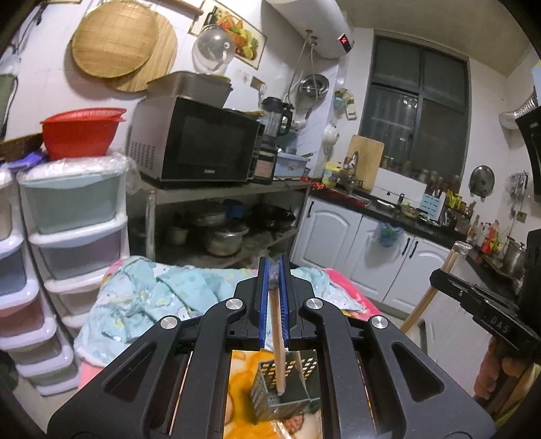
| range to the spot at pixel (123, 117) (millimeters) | 625 |
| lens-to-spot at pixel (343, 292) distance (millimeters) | 648 |
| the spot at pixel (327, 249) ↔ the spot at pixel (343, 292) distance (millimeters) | 891 |
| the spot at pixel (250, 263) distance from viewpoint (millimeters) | 1189 |
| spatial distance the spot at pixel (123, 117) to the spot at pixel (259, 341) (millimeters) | 930 |
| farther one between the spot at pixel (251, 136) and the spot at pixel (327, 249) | spot at pixel (327, 249) |
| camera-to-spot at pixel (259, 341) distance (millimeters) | 63 |
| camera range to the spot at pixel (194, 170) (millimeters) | 637 |
